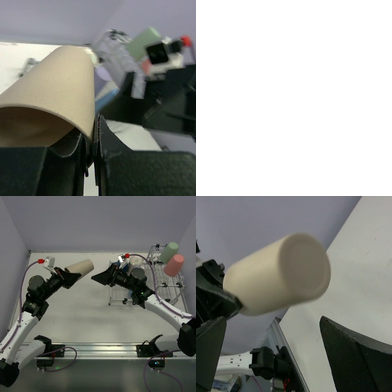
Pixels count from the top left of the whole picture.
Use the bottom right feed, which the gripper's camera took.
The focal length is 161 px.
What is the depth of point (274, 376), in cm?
53.1
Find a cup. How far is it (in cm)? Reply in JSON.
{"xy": [278, 274], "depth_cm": 13.8}
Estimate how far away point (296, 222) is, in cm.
65.3
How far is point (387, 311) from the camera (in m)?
0.371
